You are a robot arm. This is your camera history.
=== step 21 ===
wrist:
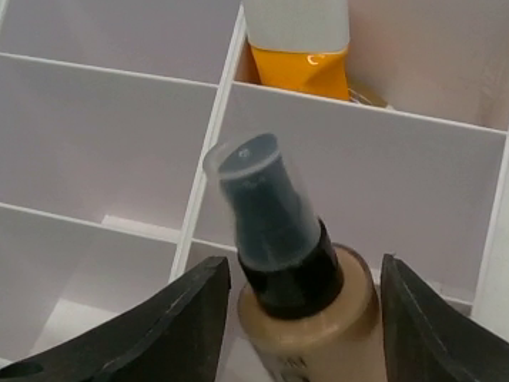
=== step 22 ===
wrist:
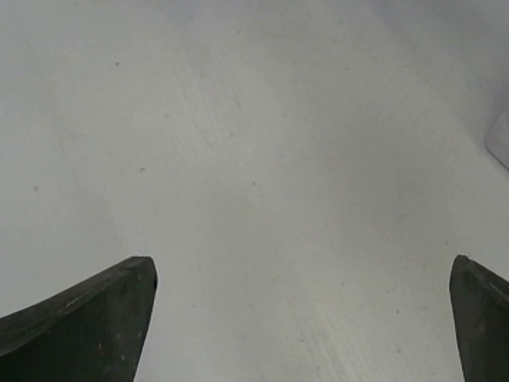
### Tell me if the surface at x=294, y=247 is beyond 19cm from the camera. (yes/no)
Yes.

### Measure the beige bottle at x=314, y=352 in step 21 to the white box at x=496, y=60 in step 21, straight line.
Around 13.3cm.

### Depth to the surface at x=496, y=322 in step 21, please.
Around 24.5cm.

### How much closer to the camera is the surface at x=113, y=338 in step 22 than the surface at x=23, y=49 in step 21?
10.8cm.

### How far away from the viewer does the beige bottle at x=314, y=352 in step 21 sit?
Around 13.1cm.

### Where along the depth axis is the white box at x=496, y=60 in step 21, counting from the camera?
Around 19.8cm.

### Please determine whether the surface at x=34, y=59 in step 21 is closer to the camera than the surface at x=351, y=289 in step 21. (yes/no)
No.

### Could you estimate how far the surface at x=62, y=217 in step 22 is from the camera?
Around 36.4cm.

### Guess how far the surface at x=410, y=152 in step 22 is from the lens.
Around 37.7cm.

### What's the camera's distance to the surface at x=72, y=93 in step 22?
Around 39.5cm.

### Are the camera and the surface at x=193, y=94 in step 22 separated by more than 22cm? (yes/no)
Yes.

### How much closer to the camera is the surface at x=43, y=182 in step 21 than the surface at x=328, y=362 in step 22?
7.2cm.

